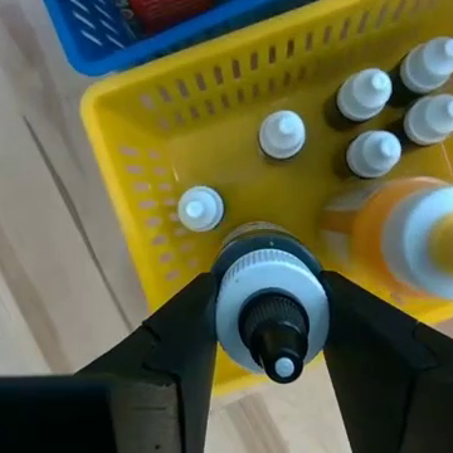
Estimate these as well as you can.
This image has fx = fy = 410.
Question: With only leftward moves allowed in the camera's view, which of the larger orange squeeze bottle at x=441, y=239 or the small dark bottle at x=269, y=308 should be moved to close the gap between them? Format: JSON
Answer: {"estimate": "the larger orange squeeze bottle"}

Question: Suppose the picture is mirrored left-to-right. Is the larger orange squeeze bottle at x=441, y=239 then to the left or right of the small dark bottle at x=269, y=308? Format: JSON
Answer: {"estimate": "left"}

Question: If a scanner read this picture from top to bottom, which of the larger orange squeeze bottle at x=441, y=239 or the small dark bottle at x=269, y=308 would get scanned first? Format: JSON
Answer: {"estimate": "the larger orange squeeze bottle"}

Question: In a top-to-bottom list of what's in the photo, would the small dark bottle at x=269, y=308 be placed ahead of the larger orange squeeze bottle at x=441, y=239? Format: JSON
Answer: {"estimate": "no"}

